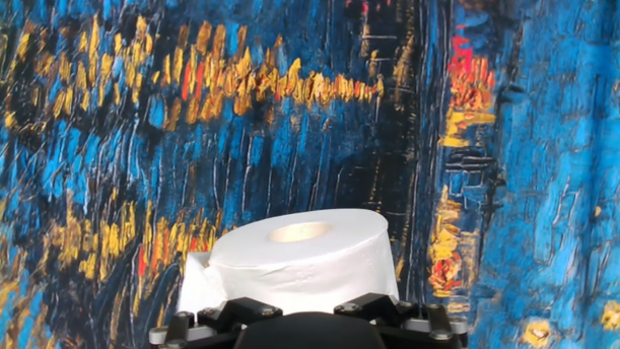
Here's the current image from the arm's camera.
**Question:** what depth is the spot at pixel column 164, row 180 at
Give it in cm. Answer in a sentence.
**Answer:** The spot at pixel column 164, row 180 appears at a camera distance of 35.6 centimetres.

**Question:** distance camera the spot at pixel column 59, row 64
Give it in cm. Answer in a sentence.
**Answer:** The distance between the camera and the spot at pixel column 59, row 64 comes out to 34.5 centimetres.

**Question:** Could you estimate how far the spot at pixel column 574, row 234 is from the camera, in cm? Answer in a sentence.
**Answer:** The depth of the spot at pixel column 574, row 234 is 36.7 centimetres.

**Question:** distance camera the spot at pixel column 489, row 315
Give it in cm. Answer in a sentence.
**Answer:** The spot at pixel column 489, row 315 lies at roughly 37.9 centimetres from the camera.

